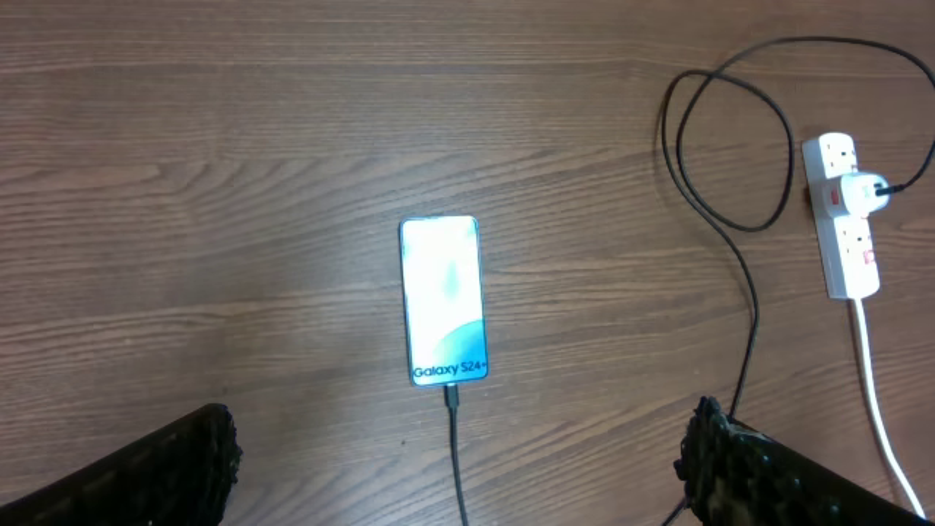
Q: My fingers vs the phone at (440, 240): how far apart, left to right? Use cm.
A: Left by 2.7 cm
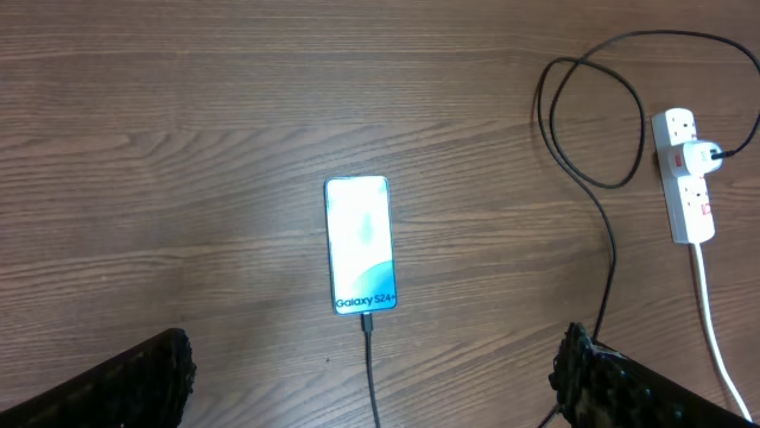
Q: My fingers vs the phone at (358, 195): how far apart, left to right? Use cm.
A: Left by 2.7 cm
